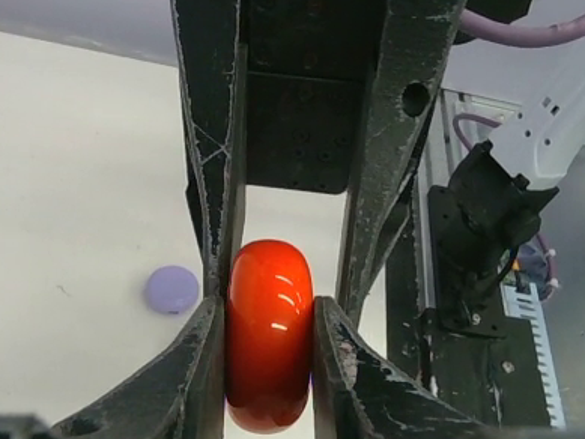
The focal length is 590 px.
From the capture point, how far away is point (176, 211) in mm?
617

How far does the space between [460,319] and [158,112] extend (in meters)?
0.42

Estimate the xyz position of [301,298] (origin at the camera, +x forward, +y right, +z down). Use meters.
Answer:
(0.137, 0.002, 0.018)

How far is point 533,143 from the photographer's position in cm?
49.8

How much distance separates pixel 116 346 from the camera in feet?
1.66

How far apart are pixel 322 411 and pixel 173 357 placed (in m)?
0.03

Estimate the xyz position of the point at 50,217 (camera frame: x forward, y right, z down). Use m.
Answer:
(0.581, -0.243, -0.002)

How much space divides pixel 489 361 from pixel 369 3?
1.556 ft

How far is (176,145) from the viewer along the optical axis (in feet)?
2.23

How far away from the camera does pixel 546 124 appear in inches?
19.18

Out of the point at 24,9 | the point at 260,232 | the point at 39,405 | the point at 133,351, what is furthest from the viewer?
the point at 24,9

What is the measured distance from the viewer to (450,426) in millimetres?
71

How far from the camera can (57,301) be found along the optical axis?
52.3 centimetres

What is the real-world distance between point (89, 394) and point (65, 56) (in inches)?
18.22

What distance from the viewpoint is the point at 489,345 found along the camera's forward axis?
57.7 centimetres

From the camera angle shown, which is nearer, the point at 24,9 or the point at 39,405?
the point at 39,405

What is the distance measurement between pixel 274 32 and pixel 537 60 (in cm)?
73.4

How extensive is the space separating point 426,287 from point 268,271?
0.50 metres

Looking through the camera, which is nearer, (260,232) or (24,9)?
(260,232)

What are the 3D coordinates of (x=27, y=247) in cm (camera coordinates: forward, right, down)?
(55.3, -25.3, 2.7)

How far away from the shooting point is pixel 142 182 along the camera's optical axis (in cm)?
63.3

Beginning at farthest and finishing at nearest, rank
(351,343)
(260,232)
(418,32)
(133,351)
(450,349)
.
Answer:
(260,232), (450,349), (133,351), (418,32), (351,343)
